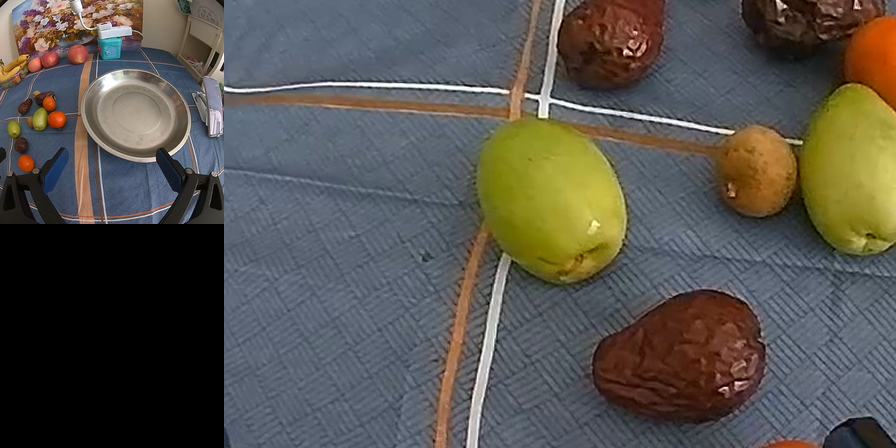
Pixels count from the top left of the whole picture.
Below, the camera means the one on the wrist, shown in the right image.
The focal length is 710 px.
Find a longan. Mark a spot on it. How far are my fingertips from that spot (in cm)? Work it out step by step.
Where the fingertips would meet: pixel (516, 391), depth ≈ 13.1 cm
Longan: pixel (759, 171), depth ≈ 19.2 cm
Forward = object depth - fingertip depth = 19.2 - 13.1 = 6.1 cm
Right of the fingertips ≈ 6.8 cm
Down from the fingertips ≈ -4.5 cm
Straight-line distance = √(forward² + right² + down²) = √(6.1² + 6.8² + (-4.5)²) = 10.2 cm
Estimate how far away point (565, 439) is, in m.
0.18
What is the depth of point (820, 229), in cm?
18.9
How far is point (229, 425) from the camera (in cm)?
19.4
